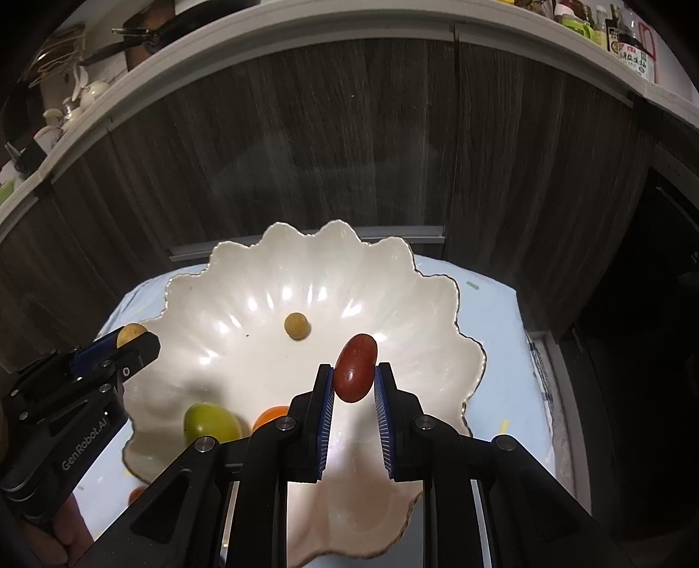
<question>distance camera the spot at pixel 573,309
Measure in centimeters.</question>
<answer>It's 51.5 cm away.</answer>
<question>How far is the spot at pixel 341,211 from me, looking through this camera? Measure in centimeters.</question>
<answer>Approximately 42.4 cm.</answer>
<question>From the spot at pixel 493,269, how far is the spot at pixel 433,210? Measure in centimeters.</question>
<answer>About 19.3 cm.</answer>
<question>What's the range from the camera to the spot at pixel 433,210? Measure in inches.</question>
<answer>Estimated at 16.1 in.</answer>
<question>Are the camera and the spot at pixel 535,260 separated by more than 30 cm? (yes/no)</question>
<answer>yes</answer>
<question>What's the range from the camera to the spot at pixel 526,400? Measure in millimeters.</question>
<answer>176 mm or so.</answer>
